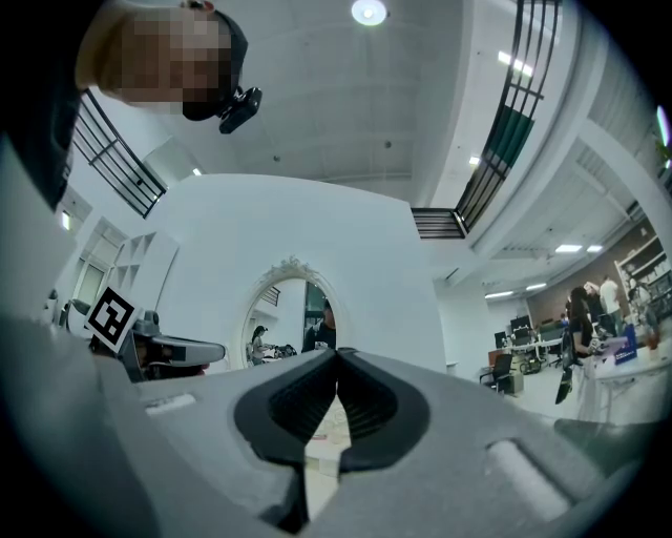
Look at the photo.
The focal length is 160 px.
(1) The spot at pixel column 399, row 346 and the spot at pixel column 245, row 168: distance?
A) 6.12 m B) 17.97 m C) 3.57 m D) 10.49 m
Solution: A
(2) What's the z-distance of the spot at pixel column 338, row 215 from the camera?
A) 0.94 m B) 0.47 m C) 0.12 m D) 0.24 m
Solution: A
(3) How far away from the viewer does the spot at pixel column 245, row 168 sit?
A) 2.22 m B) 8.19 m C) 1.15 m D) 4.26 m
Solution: D
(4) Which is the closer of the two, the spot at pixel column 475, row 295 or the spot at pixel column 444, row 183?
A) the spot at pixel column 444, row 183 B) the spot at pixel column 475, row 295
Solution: B
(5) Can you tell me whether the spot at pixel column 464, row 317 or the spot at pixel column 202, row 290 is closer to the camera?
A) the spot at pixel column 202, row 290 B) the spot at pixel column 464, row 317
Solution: A
